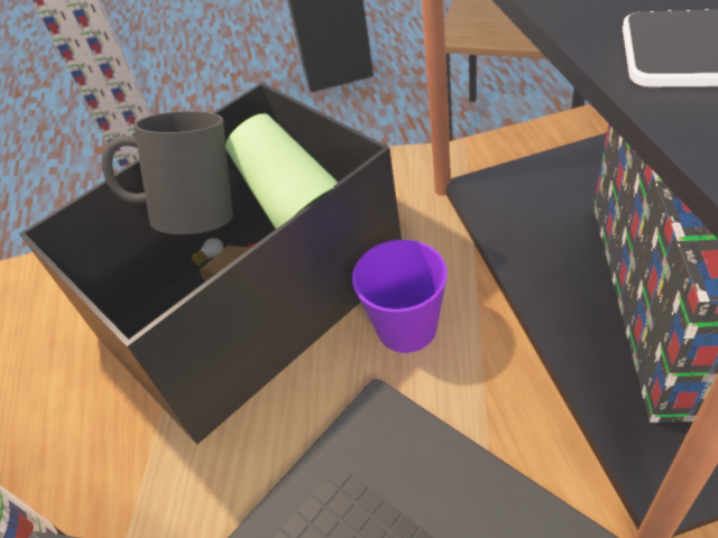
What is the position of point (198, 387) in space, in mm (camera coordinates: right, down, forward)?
(-147, 108, 598)

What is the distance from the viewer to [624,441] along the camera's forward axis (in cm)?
56.5

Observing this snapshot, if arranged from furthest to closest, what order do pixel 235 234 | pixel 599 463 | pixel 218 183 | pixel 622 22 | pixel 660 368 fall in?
pixel 235 234 > pixel 218 183 > pixel 599 463 > pixel 660 368 > pixel 622 22

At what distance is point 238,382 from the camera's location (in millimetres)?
638

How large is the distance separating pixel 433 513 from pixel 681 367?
23.4 cm

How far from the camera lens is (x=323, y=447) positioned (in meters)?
0.605

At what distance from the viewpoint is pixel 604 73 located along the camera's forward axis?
39.3 cm

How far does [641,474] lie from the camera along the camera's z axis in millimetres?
544

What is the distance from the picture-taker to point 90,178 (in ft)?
7.906

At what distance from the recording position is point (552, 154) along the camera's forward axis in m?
0.823

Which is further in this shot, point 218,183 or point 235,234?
point 235,234

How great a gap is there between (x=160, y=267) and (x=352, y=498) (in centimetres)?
35.6

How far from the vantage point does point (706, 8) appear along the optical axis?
1.393ft

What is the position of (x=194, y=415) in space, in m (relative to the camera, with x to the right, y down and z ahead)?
(-0.154, 0.137, 0.614)

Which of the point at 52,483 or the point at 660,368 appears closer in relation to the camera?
the point at 660,368

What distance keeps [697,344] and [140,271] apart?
0.564 m

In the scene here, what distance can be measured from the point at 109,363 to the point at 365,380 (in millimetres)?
286
